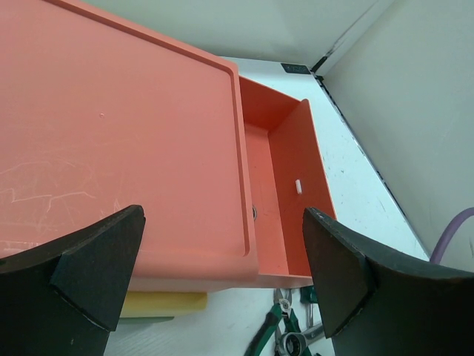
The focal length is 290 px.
Input: Would the red box at (119, 148) get closer to the centre if the camera's view shifted right?
Output: no
Input: If the image is split into two equal columns numbered 0 and 1 from the left, which holds the red box at (119, 148), column 1 or column 0?
Output: column 0
